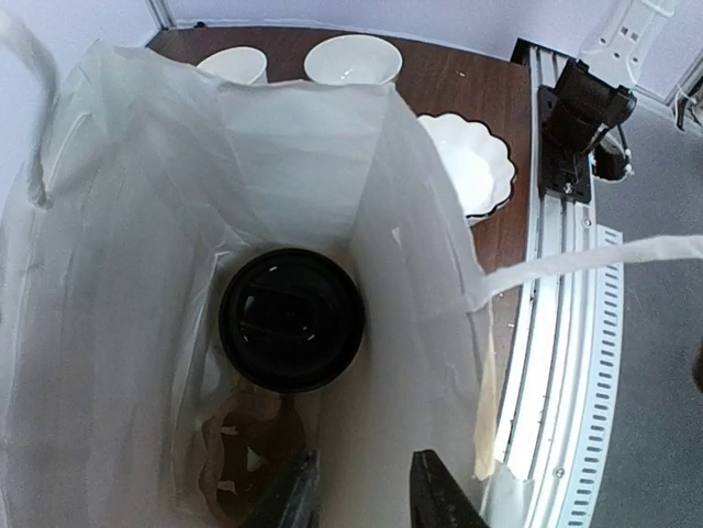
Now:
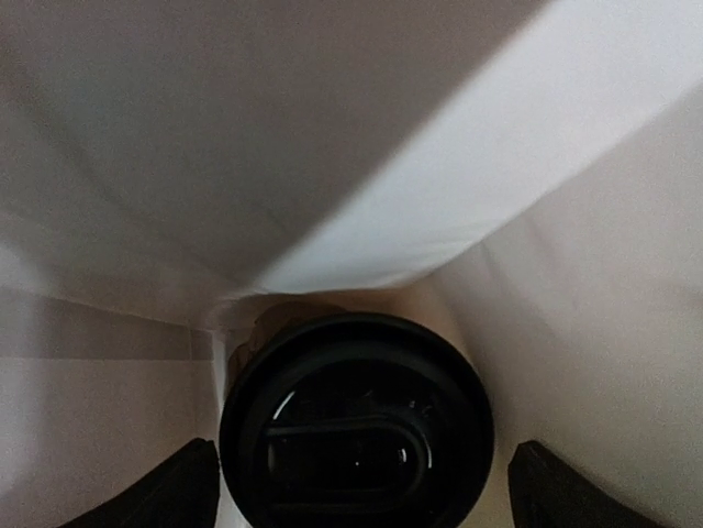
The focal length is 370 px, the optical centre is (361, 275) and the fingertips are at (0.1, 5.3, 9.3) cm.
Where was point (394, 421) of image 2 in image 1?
[311, 296]
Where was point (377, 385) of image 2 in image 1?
[307, 279]
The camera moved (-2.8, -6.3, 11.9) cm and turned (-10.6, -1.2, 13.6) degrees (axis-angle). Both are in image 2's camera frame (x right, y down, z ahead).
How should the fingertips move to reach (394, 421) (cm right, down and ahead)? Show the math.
Same point in image 1: (311, 296)
Lens distortion: small
With the camera's turn undone = (311, 296) rotated by (10.6, 1.2, -13.6) degrees = (317, 238)
Parallax in y = 238 - 421 = -183 px
Pixels from centre = 238 - 275 = -37 px
Depth = (focal length * move down - pixels from centre * move ahead) / parallax = (370 * (-6.3) - (-37) * 11.9) / (-183) = (-2331 - (-440.3)) / (-183) = -1890.7 / (-183) = 10.3 cm
Right of the camera ~ 1.0 cm
Down from the camera ~ 4.3 cm
Offset = (right, down, depth) - fingertips = (1.0, 4.3, 10.3) - (0.1, 5.3, 9.3) = (0.9, -1.0, 1.0) cm
Is that point where the fingertips would close? maybe
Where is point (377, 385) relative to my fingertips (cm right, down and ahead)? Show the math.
Same point in image 1: (307, 279)
Lens distortion: small
With the camera's turn undone = (307, 279) rotated by (10.6, 1.2, -13.6) degrees = (309, 223)
Parallax in y = 223 - 385 = -162 px
Pixels from centre = 223 - 275 = -52 px
Depth = (focal length * move down - pixels from centre * move ahead) / parallax = (370 * (-6.3) - (-52) * 11.9) / (-162) = (-2331 - (-618.8)) / (-162) = -1712.2 / (-162) = 10.6 cm
Right of the camera = (x - centre x) * depth / focal length = (377 - 361) * 10.6 / 370 = 0.5 cm
Down from the camera = (y - centre y) * depth / focal length = (385 - 275) * 10.6 / 370 = 3.2 cm
Offset = (right, down, depth) - fingertips = (0.5, 3.2, 10.6) - (0.1, 5.3, 9.3) = (0.4, -2.1, 1.3) cm
Is that point where the fingertips would close? no
